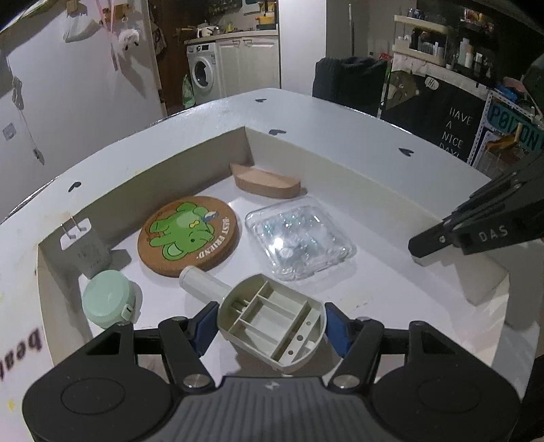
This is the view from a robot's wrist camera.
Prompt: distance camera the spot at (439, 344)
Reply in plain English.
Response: I'd estimate 7.3 cm.

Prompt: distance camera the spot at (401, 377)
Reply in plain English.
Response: I'd estimate 5.7 cm.

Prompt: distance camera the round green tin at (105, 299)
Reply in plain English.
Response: I'd estimate 16.9 cm.

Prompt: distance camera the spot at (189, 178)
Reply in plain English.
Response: I'd estimate 26.3 cm.

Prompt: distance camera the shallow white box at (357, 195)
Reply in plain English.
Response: I'd estimate 22.0 cm.

